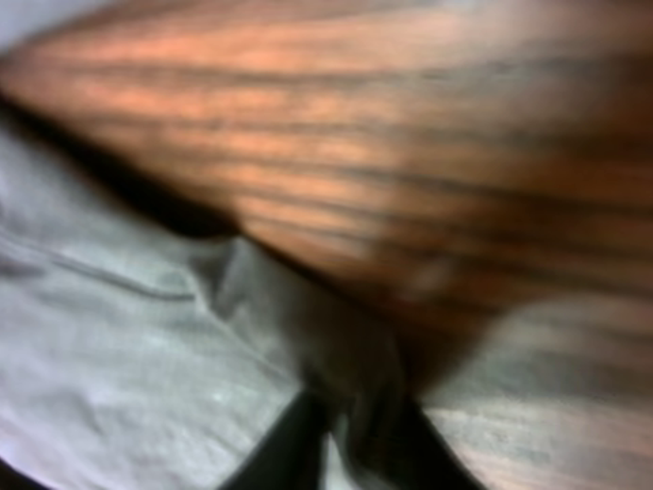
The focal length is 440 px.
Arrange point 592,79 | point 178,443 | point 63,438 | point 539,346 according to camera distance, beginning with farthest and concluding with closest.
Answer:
point 63,438 → point 178,443 → point 539,346 → point 592,79

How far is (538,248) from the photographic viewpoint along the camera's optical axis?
0.062 meters

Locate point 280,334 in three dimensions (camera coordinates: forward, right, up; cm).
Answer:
(9.0, -0.9, -1.8)

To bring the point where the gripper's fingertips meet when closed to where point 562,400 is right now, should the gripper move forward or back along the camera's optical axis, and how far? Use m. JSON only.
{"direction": "back", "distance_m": 0.018}

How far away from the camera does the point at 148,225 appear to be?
97 mm

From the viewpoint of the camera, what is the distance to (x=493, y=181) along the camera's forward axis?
2.34 inches

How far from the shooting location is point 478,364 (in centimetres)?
8.1

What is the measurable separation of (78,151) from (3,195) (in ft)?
0.109

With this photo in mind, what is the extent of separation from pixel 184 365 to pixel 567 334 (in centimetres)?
9.2

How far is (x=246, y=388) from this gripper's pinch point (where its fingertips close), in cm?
2.9

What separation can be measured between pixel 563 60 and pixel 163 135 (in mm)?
67

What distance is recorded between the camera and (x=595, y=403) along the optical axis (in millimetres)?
74

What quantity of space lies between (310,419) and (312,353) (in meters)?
0.017

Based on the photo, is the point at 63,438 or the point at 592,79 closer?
the point at 592,79

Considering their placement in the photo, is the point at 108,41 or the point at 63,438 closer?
the point at 108,41

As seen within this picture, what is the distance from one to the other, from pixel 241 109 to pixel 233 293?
0.128 ft

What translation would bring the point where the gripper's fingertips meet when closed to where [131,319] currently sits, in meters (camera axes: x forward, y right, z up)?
(0.023, -0.056, 0.015)

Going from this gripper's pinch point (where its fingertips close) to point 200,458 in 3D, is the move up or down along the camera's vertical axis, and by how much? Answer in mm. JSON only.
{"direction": "down", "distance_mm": 34}

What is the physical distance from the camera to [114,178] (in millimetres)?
98

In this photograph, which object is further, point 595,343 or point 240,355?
point 240,355

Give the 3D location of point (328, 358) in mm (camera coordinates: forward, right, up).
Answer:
(88, 1, -22)

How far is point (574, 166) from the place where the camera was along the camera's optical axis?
5.3 cm

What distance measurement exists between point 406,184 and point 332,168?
0.040 feet

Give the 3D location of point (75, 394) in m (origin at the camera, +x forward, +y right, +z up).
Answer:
(0.164, -0.090, -0.054)

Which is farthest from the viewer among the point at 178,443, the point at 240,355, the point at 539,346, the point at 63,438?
the point at 63,438

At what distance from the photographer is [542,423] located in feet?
0.272

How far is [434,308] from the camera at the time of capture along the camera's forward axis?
0.078 metres
